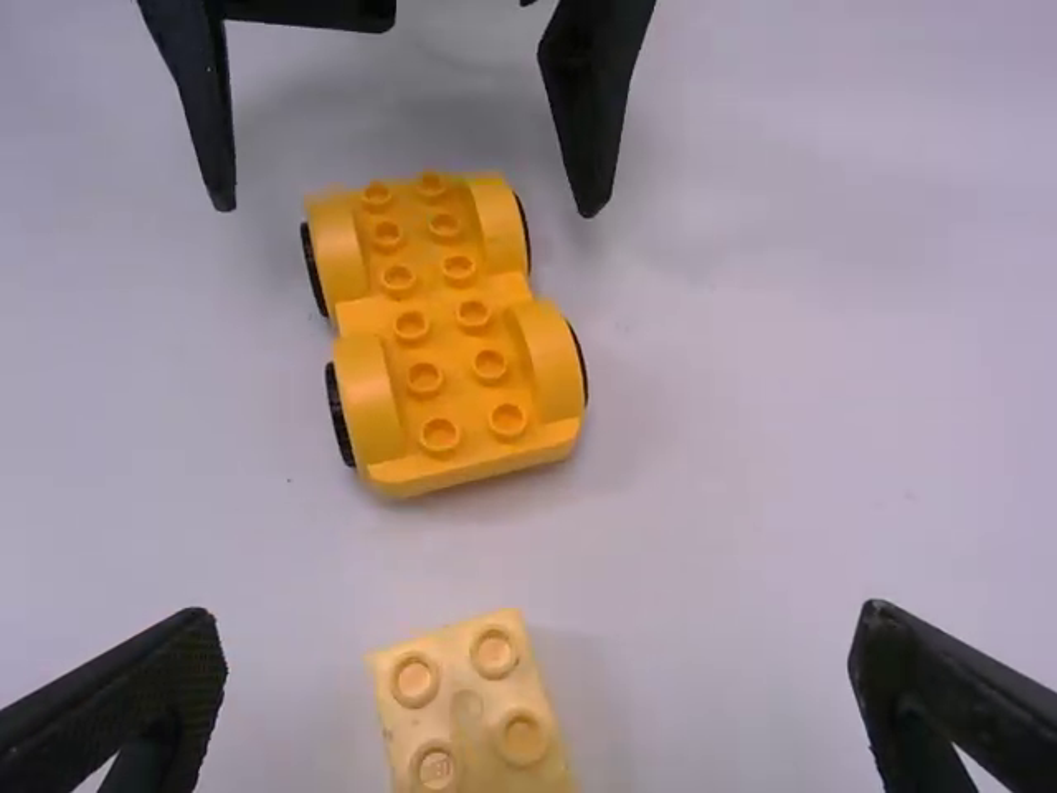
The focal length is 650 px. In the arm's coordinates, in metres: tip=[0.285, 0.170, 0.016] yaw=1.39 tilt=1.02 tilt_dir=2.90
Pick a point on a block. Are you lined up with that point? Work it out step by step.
Block: pixel (464, 709)
Going straight down, the gripper lands at: (519, 681)
Gap right in the image ≈ -0.010 m
Gap up in the image ≈ -0.005 m
Image right, in the arm's axes = (cos(yaw), sin(yaw)) = (cos(1.39), sin(1.39)) = (0.180, 0.984)
Image up, in the arm's axes = (-sin(yaw), cos(yaw)) = (-0.984, 0.180)
Move = gap right * image right + gap up * image up = -0.010 * (0.180, 0.984) + (-0.005) * (-0.984, 0.180) = (0.003, -0.011) m
Target = tip + move = (0.285, 0.170) + (0.003, -0.011) = (0.288, 0.159) m
Distance to move = sqrt(0.003^2 + (-0.011)^2) = 0.011 m
Lined up (within 0.02 m)? 0.011 < 0.02, so yes
